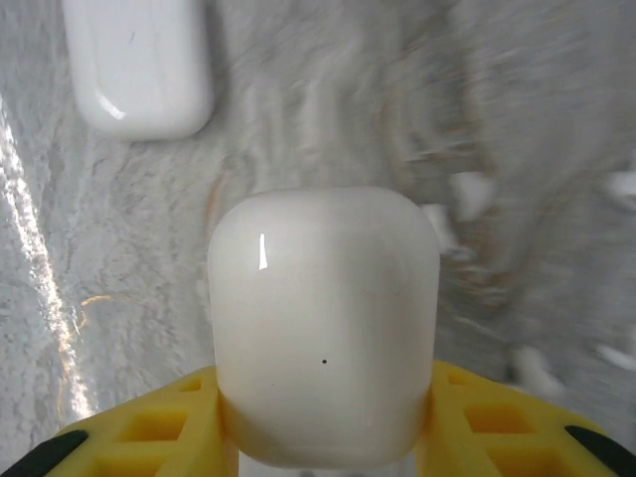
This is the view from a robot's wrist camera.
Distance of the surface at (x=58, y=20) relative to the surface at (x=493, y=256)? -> roughly 0.197m
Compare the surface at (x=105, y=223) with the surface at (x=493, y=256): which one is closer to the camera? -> the surface at (x=105, y=223)
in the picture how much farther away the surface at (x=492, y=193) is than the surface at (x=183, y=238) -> roughly 0.026m
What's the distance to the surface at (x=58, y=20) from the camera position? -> roughly 0.138m
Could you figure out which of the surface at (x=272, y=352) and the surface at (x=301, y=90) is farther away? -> the surface at (x=301, y=90)
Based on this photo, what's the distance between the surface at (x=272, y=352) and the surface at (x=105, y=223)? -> roughly 0.105m
